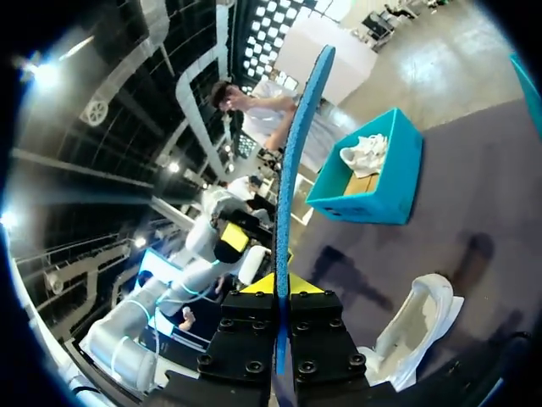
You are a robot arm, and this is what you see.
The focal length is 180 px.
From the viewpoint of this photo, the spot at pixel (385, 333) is 0.18 m away.
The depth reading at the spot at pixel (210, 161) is 6.64 m.
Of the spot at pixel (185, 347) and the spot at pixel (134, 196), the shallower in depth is the spot at pixel (185, 347).
